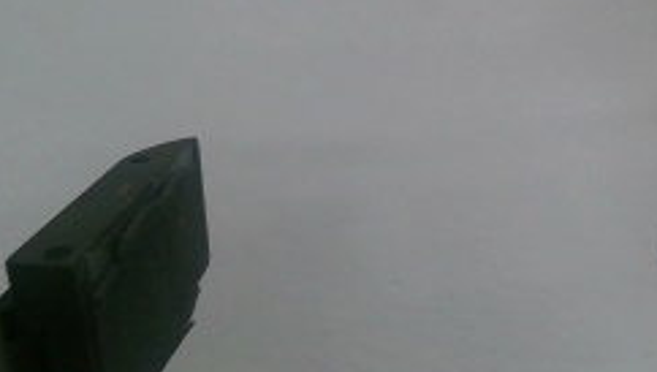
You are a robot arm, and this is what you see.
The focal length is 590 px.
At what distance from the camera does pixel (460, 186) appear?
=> About 19.1 centimetres.
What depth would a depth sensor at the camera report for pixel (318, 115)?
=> Looks like 20.5 centimetres.
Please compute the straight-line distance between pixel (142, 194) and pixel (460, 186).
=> Just about 13.1 centimetres.
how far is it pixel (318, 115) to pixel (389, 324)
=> The distance is about 7.9 centimetres.
